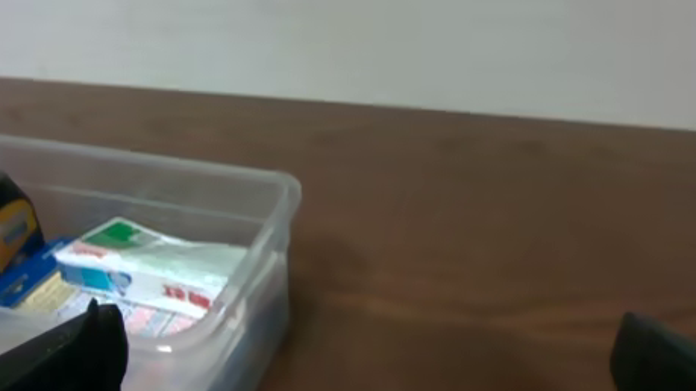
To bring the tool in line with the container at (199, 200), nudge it left.
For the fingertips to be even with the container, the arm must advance 0.196 metres.
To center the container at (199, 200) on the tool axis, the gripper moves 0.106 metres left and 0.074 metres down.
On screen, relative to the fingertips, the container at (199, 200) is higher.
